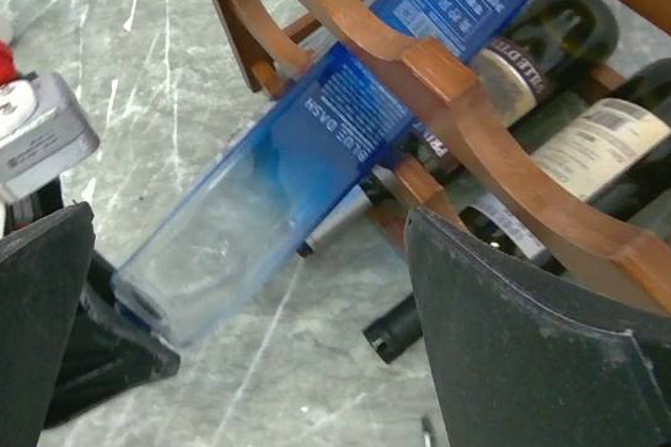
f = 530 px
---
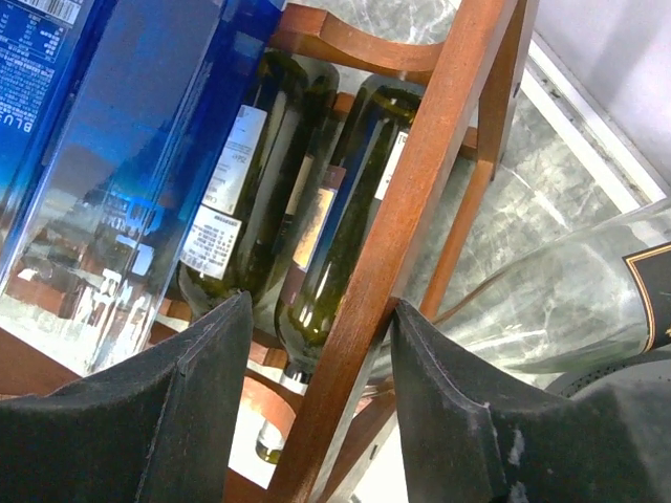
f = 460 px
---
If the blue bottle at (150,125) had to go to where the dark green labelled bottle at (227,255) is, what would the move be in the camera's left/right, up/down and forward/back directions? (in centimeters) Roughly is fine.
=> 3 cm right, then 6 cm down, then 5 cm forward.
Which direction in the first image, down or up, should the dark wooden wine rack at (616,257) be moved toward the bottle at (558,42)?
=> Up.
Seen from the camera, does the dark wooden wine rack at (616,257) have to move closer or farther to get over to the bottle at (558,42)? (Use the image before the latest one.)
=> Farther.
